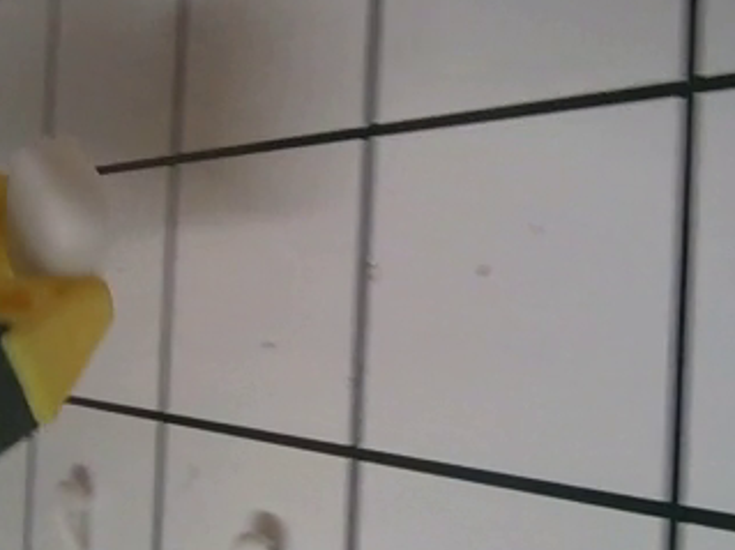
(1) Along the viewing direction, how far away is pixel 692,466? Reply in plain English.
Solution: Pixel 692,466 lies at roughly 21.4 centimetres from the camera.
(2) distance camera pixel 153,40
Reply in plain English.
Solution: In camera coordinates, pixel 153,40 has a depth of 36.6 centimetres.
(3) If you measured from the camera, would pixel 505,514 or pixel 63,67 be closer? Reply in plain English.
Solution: Looking at pixel 505,514 and pixel 63,67, the camera sits closer to pixel 505,514.
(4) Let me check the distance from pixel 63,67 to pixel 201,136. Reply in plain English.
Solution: The straight-line distance between pixel 63,67 and pixel 201,136 is 11.3 centimetres.
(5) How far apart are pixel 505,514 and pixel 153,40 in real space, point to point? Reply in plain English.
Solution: The segment joining pixel 505,514 and pixel 153,40 has a length of 23.5 centimetres.
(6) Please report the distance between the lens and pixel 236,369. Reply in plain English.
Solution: Looking through the camera, pixel 236,369 is about 32.0 centimetres away.
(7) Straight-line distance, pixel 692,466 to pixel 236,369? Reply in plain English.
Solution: Pixel 692,466 and pixel 236,369 are 16.2 centimetres apart.
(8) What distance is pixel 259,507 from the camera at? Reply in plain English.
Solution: Pixel 259,507 is at a depth of 30.8 centimetres.
